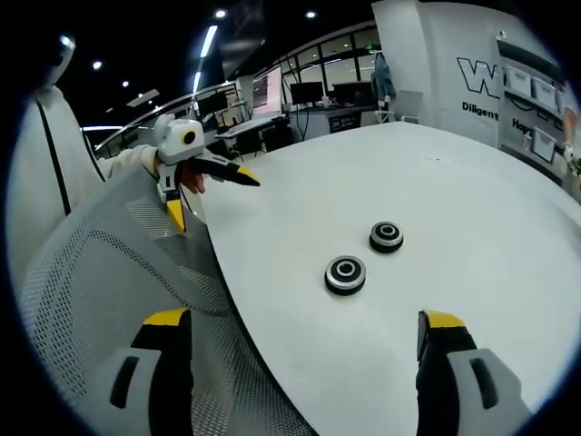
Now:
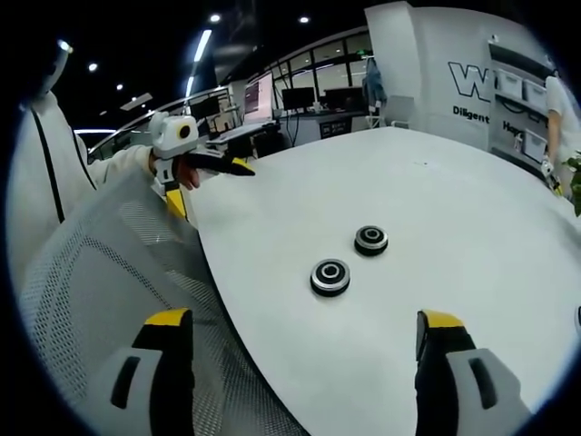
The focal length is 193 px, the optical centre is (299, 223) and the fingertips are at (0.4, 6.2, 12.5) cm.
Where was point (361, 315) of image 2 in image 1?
[376, 314]
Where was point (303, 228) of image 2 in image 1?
[316, 224]
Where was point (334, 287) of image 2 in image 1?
[349, 286]
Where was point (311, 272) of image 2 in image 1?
[326, 269]
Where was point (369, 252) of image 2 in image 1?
[385, 249]
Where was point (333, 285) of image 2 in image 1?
[348, 283]
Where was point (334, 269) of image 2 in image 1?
[350, 266]
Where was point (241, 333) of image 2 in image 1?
[250, 331]
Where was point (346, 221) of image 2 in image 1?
[359, 217]
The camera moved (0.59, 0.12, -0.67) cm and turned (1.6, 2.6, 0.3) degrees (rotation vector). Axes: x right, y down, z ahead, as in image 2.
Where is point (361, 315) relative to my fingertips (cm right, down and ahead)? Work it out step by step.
Same point in image 1: (376, 314)
Lens distortion: too large to triangulate
Estimated depth ≈ 16.8 cm
Right of the camera ≈ 6.1 cm
Down from the camera ≈ 9.2 cm
From the fingertips = (right, down, depth) - fingertips = (6.1, 9.2, 16.8) - (0.4, 6.2, 12.5) = (5.7, 3.0, 4.3) cm
Would closing now pinch that exact spot? no
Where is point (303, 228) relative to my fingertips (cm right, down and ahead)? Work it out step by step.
Same point in image 1: (316, 224)
Lens distortion: small
With the camera's turn undone = (316, 224) rotated by (-1.6, -2.6, -0.3) degrees = (307, 229)
Parallax in x = 307 - 303 = 4 px, too small to triangulate
Estimated depth ≈ 29.8 cm
Right of the camera = (x - centre x) × depth / focal length = (303 - 299) × 29.8 / 193 = 0.6 cm
Down from the camera = (y - centre y) × depth / focal length = (228 - 223) × 29.8 / 193 = 0.8 cm
From the fingertips = (right, down, depth) - fingertips = (0.6, 0.8, 29.8) - (0.4, 6.2, 12.5) = (0.2, -5.4, 17.3) cm
Would closing now pinch that exact spot? no
